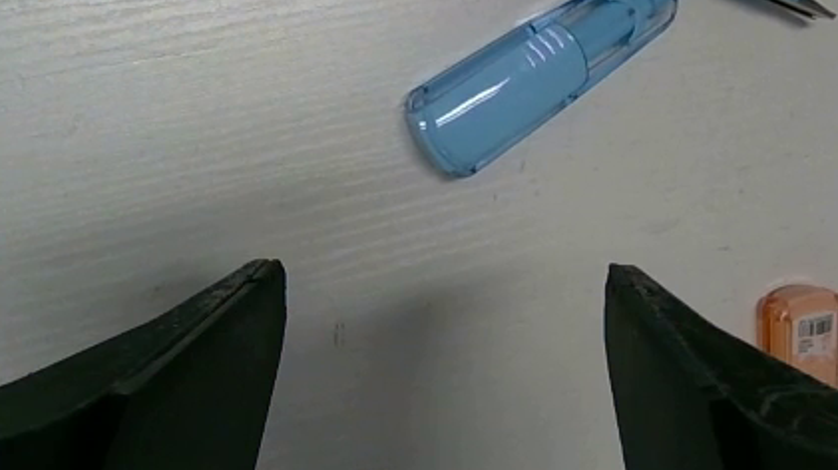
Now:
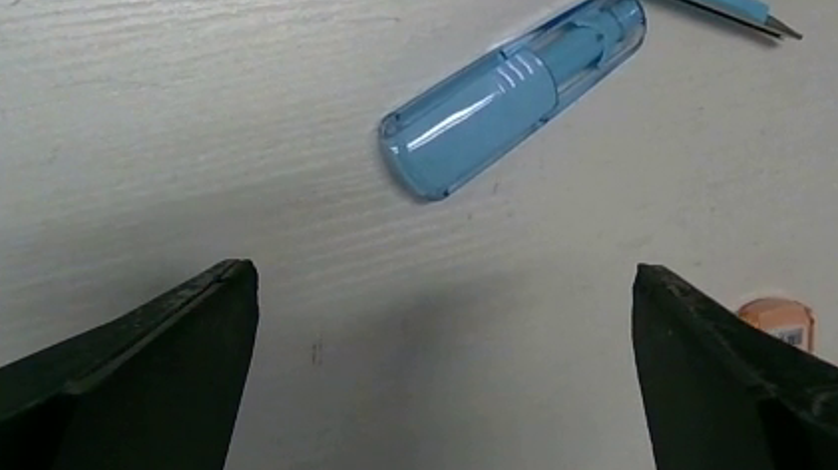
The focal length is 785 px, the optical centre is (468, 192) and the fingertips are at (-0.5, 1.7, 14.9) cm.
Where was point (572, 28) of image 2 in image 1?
[603, 3]
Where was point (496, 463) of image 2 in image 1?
[515, 455]
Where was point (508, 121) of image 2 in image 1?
[537, 97]
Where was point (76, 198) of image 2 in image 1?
[97, 169]
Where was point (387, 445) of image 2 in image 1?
[407, 433]
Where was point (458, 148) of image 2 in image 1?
[487, 124]
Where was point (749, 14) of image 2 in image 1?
out of view
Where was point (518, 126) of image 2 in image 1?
[547, 103]
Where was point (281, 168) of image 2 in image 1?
[306, 142]
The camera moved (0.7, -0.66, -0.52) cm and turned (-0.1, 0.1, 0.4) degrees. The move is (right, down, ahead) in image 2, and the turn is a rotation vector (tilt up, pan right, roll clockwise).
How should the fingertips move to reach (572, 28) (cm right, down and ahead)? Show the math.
Same point in image 1: (603, 3)
Lens distortion: small
Without the rotation = (603, 3) rotated by (0.1, -0.1, -0.4) degrees = (600, 1)
Disparity in x = 600 − 572 = 28 px
Pixels from centre = 600 − 468 = 132 px
Depth = (focal length × move right − pixels from centre × move ahead) ÷ disparity = (785 × 0.7 − 132 × (-0.52)) ÷ 28 = (549.5 − (-68.64)) ÷ 28 = 618.14 ÷ 28 = 22.1 cm
Right of the camera = (x − centre x) × depth ÷ focal length = (572 − 468) × 22.1 ÷ 785 = 2.9 cm
Down from the camera = (y − centre y) × depth ÷ focal length = (28 − 192) × 22.1 ÷ 785 = -4.6 cm
From the fingertips = (right, down, depth) − fingertips = (2.9, -4.6, 22.1) − (-0.5, 1.7, 14.9) = (3.4, -6.3, 7.2) cm
Would closing now pinch that exact spot? no
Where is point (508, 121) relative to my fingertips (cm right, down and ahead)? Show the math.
Same point in image 1: (537, 97)
Lens distortion: small
Without the rotation = (537, 97) rotated by (0.1, -0.1, -0.4) degrees = (535, 95)
Disparity in x = 535 − 508 = 27 px
Pixels from centre = 535 − 468 = 67 px
Depth = (focal length × move right − pixels from centre × move ahead) ÷ disparity = (785 × 0.7 − 67 × (-0.52)) ÷ 27 = (549.5 − (-34.84)) ÷ 27 = 584.34 ÷ 27 = 21.6 cm
Right of the camera = (x − centre x) × depth ÷ focal length = (508 − 468) × 21.6 ÷ 785 = 1.1 cm
Down from the camera = (y − centre y) × depth ÷ focal length = (121 − 192) × 21.6 ÷ 785 = -2.0 cm
From the fingertips = (right, down, depth) − fingertips = (1.1, -2.0, 21.6) − (-0.5, 1.7, 14.9) = (1.6, -3.7, 6.7) cm
Would closing now pinch that exact spot? no
